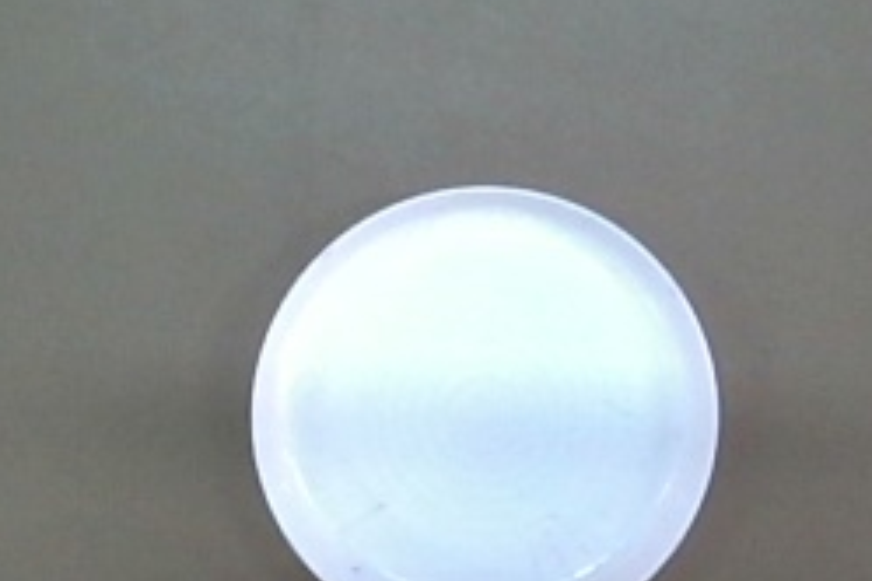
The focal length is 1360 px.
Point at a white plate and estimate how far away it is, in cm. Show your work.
Pixel: (485, 376)
Edge pixels: (323, 578), (647, 254)
Size in pixels = sqrt((647 - 323)^2 + (578 - 254)^2) = 458 px
Physical size: about 18.4 cm
Depth = focal length * physical size / size in pixels = 1360 * 18.4 / 458 = 54.6 cm
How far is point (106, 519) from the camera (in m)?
0.559
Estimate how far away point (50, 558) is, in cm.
56.1
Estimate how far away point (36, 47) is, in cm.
52.3
